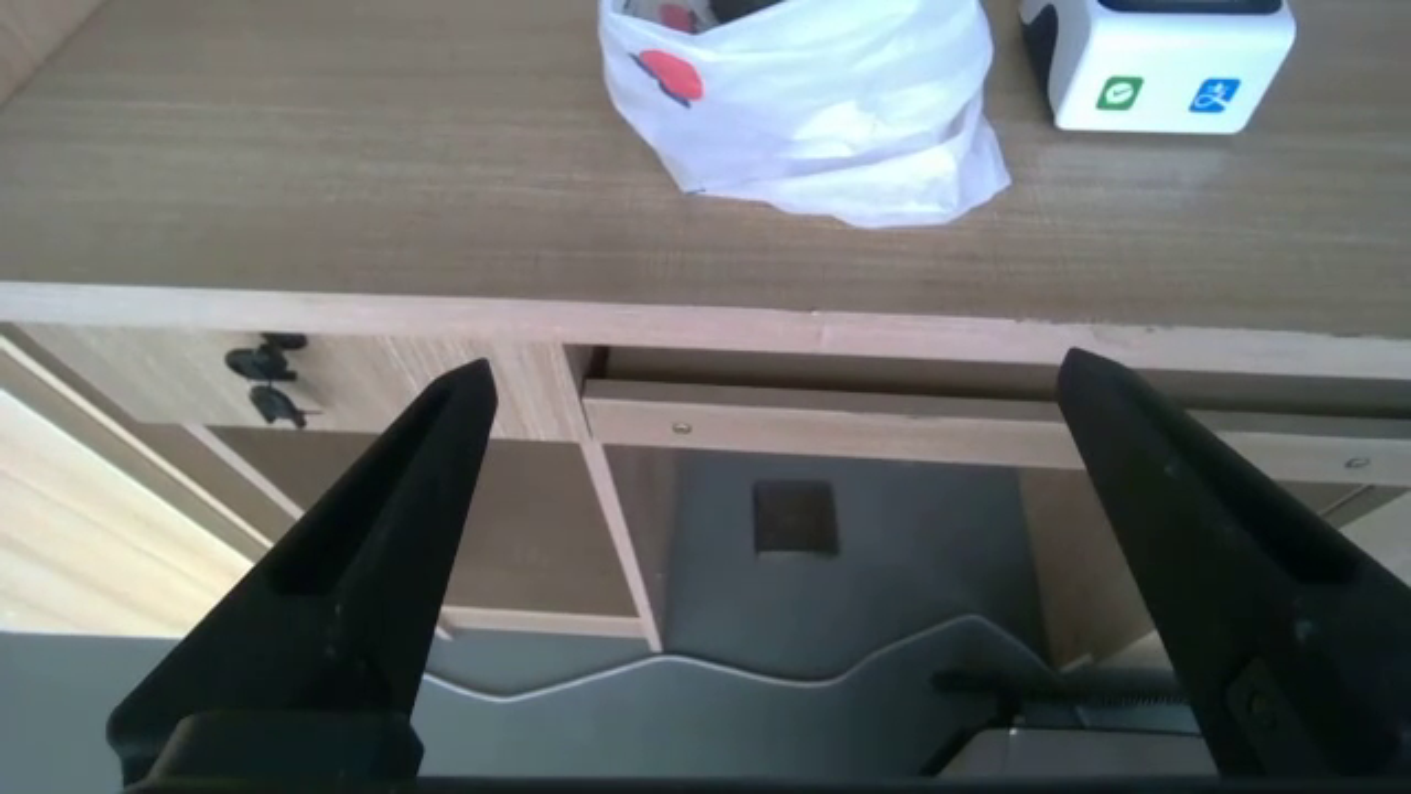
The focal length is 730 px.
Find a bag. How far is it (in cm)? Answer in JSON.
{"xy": [805, 109], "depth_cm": 25.1}
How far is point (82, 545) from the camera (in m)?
0.561
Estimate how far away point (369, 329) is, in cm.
31.4
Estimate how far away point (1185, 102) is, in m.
0.322
